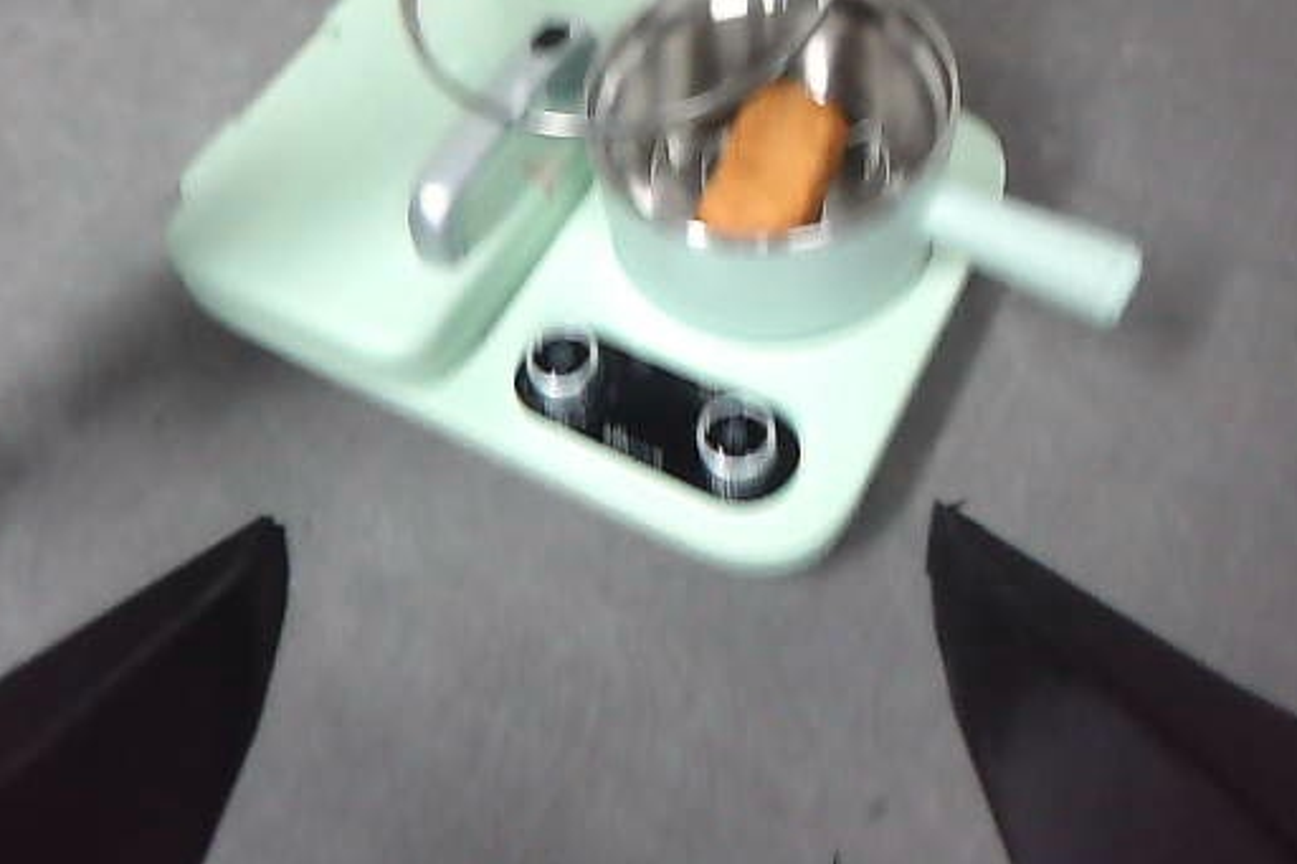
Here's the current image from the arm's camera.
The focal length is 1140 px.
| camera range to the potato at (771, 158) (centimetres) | 46 |
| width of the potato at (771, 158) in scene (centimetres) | 5 |
